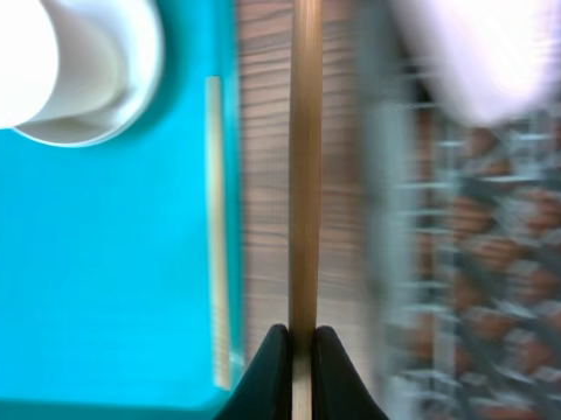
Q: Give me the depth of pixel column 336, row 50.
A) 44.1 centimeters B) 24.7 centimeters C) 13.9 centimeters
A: B
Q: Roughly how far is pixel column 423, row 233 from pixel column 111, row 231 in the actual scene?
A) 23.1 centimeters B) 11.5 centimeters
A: A
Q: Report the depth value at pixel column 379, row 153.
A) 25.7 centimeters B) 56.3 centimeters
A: A
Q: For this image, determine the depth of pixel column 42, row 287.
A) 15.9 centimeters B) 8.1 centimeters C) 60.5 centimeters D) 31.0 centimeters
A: D
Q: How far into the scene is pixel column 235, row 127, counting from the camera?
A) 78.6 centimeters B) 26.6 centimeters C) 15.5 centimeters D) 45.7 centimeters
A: B
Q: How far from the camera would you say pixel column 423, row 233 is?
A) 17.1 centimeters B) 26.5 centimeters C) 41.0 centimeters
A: B
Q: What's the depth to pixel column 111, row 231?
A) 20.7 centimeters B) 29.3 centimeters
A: B
